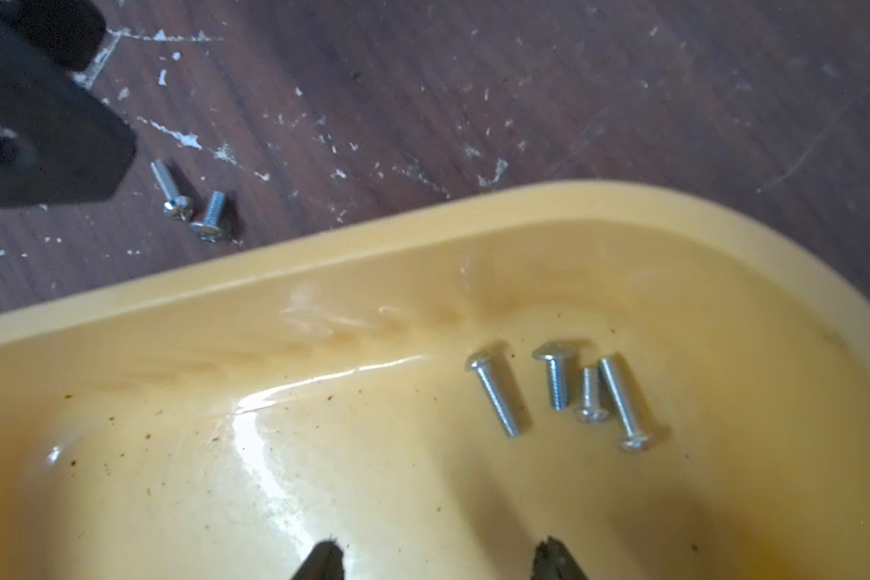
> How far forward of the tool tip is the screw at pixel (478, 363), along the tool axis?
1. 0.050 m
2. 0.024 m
1
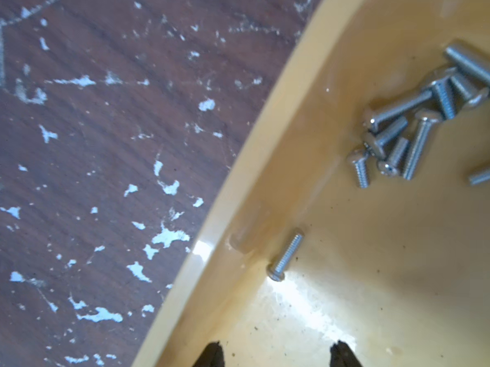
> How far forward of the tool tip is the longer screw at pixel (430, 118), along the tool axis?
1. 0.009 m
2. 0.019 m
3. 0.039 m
3
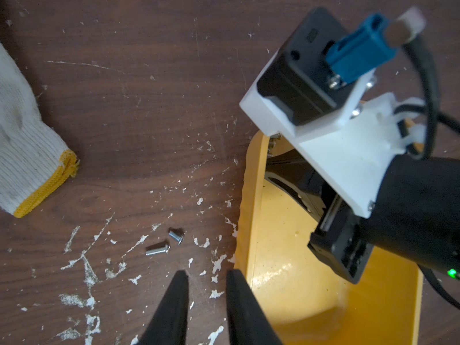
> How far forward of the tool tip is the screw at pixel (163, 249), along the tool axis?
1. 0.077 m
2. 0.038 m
1
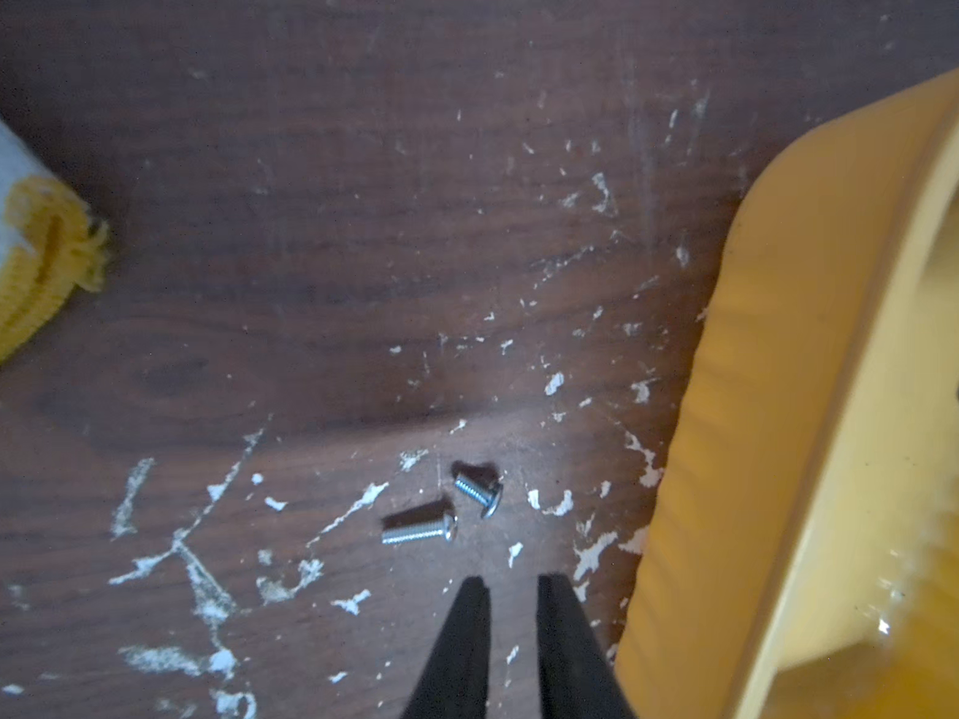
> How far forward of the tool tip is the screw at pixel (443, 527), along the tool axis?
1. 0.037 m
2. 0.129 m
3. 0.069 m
1
